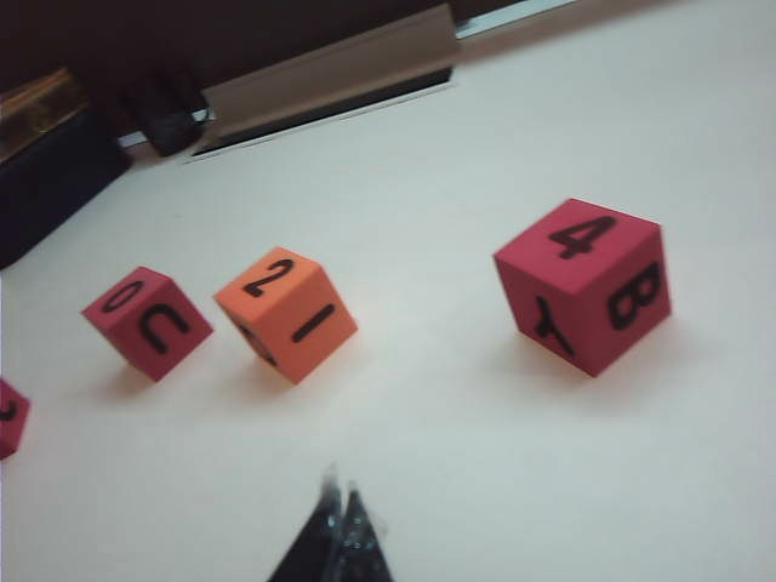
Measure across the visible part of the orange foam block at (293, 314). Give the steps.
True size ~ 7.1 cm
Opposite edges: (253, 264), (327, 358)
Size in the image = sqrt((327 - 253)**2 + (358 - 264)**2) = 120 px
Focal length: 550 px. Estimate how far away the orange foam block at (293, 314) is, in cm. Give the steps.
Distance = focal length * true size / size in the image = 550 * 7.1 / 120 = 32.5 cm
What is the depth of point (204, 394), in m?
0.34
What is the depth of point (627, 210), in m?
0.32
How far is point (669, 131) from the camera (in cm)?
37.0
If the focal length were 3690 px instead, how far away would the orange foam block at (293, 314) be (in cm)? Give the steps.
Distance = focal length * true size / size in the image = 3690 * 7.1 / 120 = 218.3 cm
